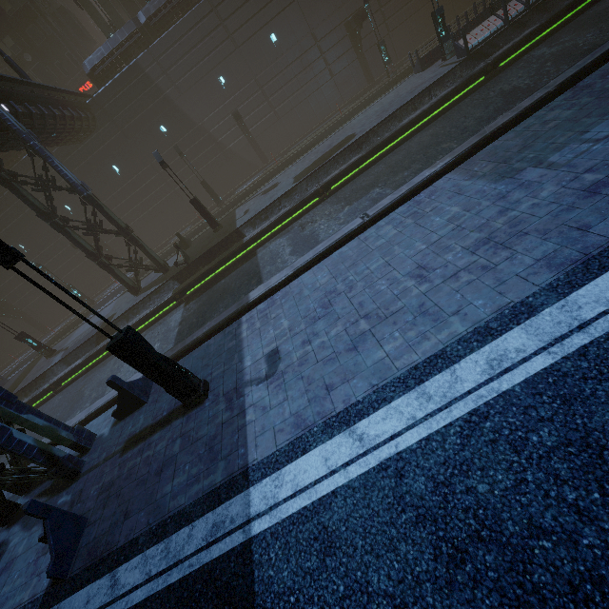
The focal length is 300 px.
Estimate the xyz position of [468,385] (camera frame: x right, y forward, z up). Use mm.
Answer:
(2289, 4246, -1135)

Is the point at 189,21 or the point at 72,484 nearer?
the point at 72,484

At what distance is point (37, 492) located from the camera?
905 centimetres

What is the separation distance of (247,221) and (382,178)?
8.03m

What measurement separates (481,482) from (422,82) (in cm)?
2125

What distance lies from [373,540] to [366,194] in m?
12.9

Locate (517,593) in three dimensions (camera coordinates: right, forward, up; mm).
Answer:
(1915, 2742, -2601)

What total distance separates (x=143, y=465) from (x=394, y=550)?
6099 millimetres

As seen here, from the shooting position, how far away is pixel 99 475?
7848 millimetres

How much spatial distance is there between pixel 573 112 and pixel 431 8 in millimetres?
29206

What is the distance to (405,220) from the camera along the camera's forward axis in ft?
26.9

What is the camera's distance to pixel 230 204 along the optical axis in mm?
24938

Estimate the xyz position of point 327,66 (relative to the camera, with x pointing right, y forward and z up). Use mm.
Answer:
(2088, 27266, 21344)

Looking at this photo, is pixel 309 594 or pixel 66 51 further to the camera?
pixel 66 51

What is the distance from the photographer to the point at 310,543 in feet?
13.0

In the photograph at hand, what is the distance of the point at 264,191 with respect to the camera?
2102cm

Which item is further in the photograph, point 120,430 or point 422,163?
point 422,163

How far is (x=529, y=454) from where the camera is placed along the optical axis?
3367 millimetres

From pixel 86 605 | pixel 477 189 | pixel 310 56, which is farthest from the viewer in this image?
pixel 310 56

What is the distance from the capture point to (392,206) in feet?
34.5

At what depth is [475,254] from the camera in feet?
19.4

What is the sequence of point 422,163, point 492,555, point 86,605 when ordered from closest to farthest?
point 492,555
point 86,605
point 422,163

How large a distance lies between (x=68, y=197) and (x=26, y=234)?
5.74 m
